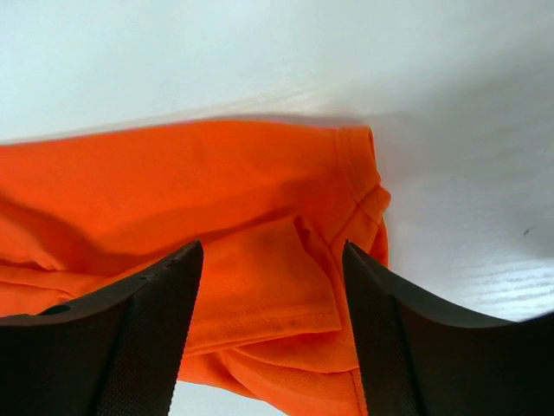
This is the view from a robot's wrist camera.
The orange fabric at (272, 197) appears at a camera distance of 7.3 inches.
